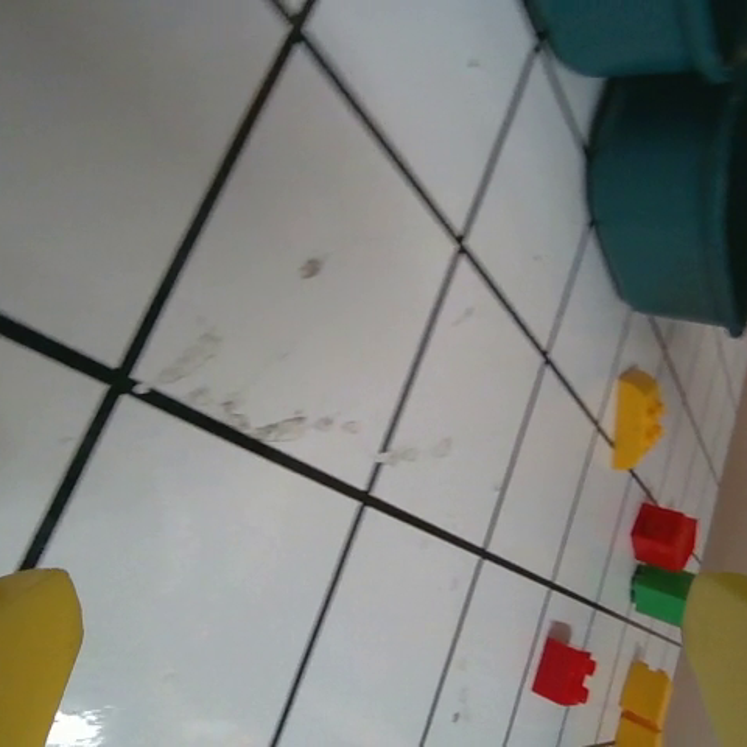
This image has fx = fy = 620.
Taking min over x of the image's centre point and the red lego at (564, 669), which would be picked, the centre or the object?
the centre
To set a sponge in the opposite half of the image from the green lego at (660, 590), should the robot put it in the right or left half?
left
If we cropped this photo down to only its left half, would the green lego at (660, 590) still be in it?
no
